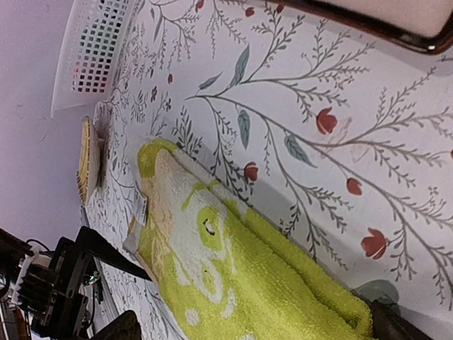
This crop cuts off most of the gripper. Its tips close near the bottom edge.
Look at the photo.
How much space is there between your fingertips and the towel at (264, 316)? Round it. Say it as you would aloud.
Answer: One inch
